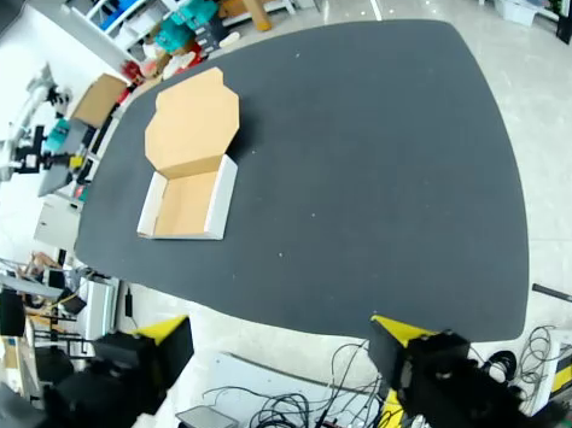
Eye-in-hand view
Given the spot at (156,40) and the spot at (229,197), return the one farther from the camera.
The spot at (156,40).
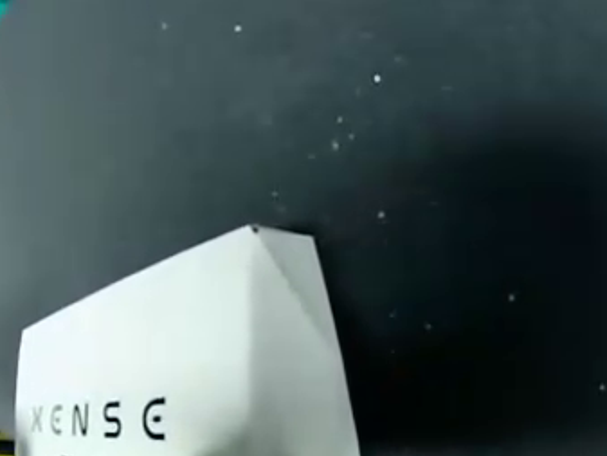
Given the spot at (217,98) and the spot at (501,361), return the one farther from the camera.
The spot at (217,98).
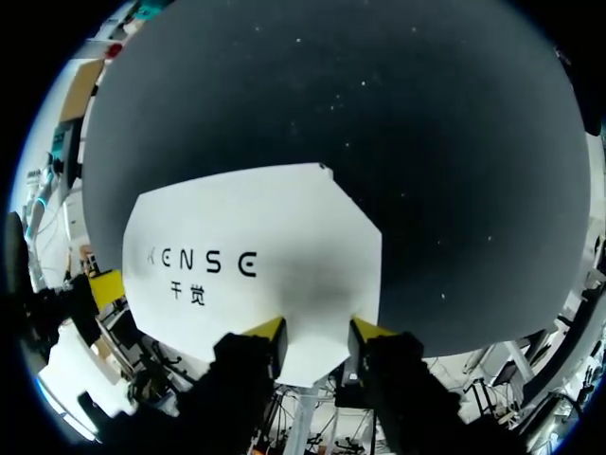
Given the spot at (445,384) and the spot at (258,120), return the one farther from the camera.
The spot at (445,384).
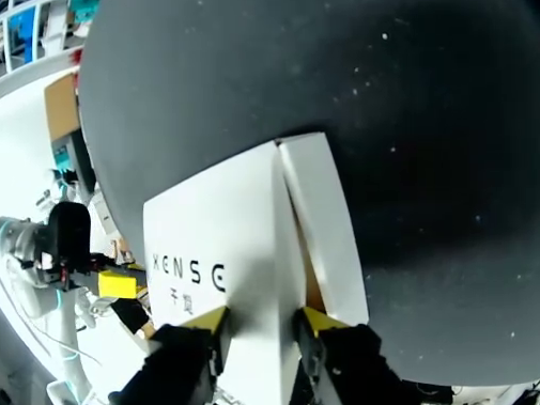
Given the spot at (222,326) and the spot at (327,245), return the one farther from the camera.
The spot at (327,245).
